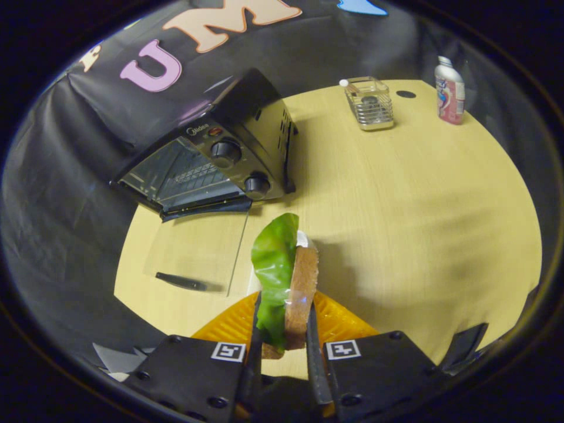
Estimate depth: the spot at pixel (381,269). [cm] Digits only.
21.2

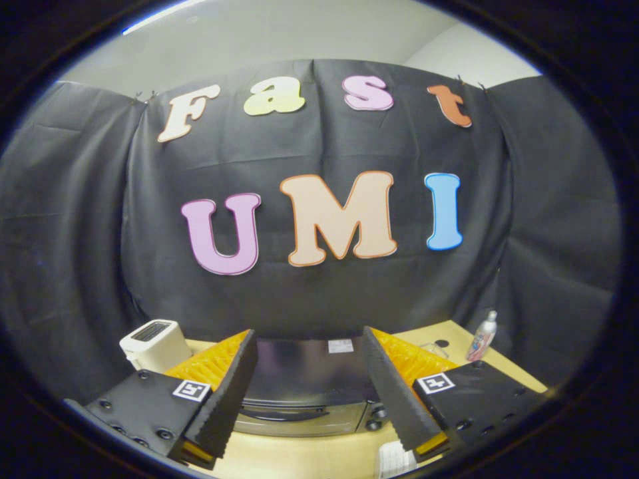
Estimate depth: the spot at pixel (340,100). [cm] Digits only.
64.9

